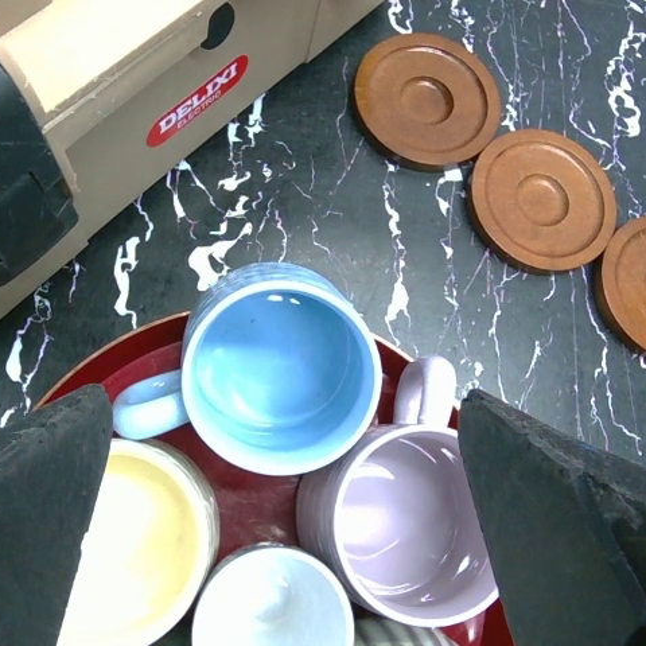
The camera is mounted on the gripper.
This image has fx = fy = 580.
Shifting the wooden coaster at x=543, y=198 onto where the mauve mug at x=384, y=510 is means going, along the camera's axes, 12.6 cm left, 19.7 cm down and 8.1 cm back.
The move from the light blue mug at x=272, y=389 to the mauve mug at x=384, y=510 in camera left/right, up/down and forward/back is 6.4 cm right, 7.0 cm down and 0.4 cm forward.
